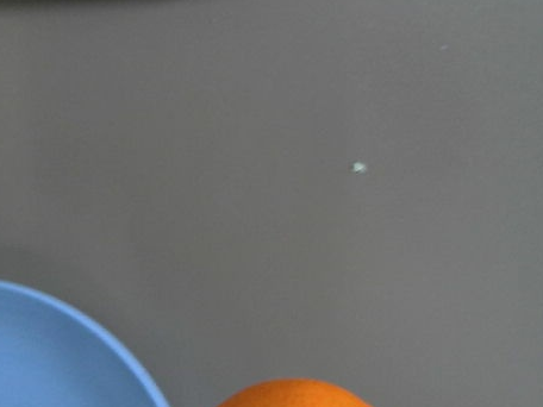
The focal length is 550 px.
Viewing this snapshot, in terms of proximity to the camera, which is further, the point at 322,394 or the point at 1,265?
the point at 1,265

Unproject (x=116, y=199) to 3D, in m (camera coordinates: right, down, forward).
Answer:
(-0.081, -0.002, 0.284)

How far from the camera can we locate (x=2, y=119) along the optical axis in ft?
0.95

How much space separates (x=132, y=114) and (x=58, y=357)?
132 millimetres

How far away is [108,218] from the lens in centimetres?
28.5

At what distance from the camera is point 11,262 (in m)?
0.29

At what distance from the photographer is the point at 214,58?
27.7 centimetres

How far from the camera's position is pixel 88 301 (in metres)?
0.29

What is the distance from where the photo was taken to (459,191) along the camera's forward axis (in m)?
0.27

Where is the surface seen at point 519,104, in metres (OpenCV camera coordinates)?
(0.118, -0.047, 0.264)

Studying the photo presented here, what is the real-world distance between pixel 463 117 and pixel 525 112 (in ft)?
0.09

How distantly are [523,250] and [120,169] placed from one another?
20.2 centimetres

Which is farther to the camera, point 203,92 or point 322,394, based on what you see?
point 203,92

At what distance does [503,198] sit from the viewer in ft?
0.87

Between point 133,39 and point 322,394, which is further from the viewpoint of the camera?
point 133,39

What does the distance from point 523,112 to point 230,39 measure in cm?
14.6

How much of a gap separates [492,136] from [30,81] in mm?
236

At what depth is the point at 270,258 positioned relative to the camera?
278 millimetres

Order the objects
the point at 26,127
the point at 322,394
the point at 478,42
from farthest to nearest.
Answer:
the point at 26,127 → the point at 478,42 → the point at 322,394

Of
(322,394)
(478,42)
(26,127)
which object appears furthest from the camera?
(26,127)

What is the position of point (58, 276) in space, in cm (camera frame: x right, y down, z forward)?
(-11.2, 3.9, 28.8)

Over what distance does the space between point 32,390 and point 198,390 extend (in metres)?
0.09

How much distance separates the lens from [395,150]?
27.0 centimetres
